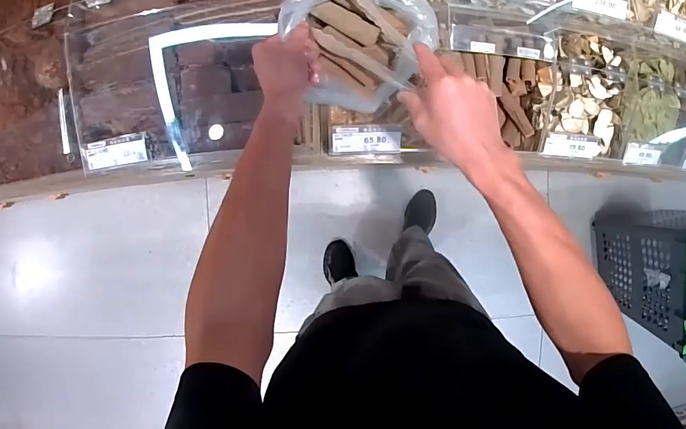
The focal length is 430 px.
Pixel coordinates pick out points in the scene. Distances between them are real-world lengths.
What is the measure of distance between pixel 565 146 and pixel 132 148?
661 mm

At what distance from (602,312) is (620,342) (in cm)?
3.9

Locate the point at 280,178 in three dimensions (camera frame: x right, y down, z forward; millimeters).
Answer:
(-62, -37, 428)

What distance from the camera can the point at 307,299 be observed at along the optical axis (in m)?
1.416

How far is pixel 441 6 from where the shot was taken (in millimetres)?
580

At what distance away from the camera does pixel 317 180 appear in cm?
136.8

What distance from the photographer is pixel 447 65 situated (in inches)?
16.51

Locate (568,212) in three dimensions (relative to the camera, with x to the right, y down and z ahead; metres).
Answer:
(0.858, -0.025, 1.496)

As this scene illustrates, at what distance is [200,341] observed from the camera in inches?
12.40

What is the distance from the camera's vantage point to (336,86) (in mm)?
502

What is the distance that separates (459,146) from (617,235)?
3.813 feet

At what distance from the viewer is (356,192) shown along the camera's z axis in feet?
4.576

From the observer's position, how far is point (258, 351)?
0.332 meters

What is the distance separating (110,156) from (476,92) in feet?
1.591

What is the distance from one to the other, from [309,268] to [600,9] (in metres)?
1.144

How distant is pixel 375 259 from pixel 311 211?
0.880 feet

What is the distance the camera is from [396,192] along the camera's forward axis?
142.3 centimetres

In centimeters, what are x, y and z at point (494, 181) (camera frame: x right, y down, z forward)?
(13.9, -3.3, 38.2)
